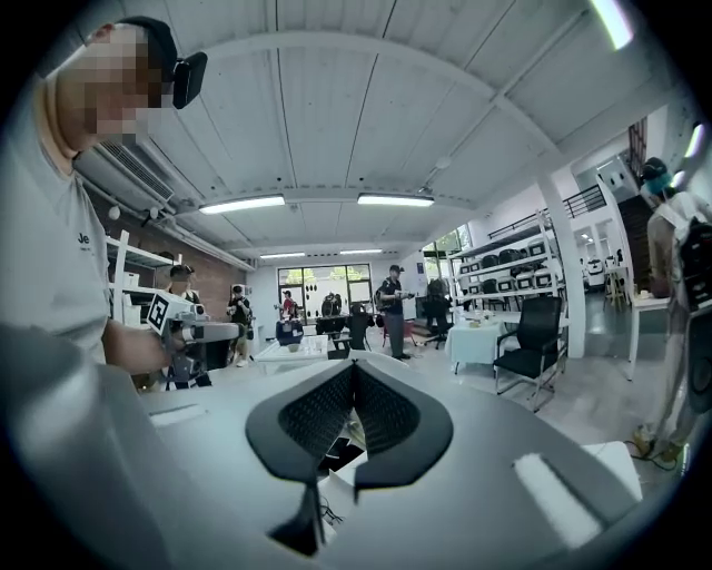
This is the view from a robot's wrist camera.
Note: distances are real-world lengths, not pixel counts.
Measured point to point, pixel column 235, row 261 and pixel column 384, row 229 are 4.15m apart.
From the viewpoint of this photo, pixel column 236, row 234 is 3.40m away.
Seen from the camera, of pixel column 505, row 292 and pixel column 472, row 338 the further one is pixel column 505, row 292.
